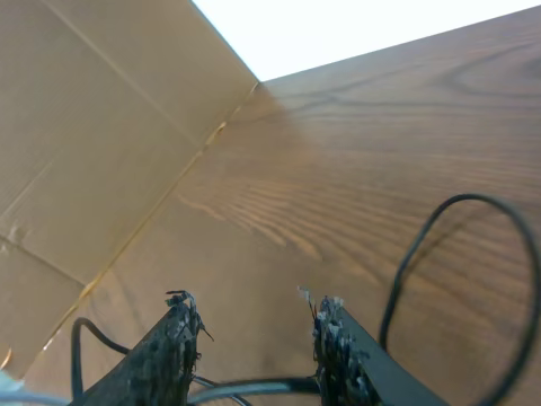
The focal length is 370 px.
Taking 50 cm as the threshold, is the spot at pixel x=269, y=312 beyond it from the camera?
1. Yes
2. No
2. No

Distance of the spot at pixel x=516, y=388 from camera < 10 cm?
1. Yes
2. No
2. No

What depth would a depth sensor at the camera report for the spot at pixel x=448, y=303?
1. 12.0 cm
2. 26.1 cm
2. 26.1 cm

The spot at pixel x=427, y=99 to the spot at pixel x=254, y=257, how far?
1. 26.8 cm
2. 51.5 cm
1. 26.8 cm

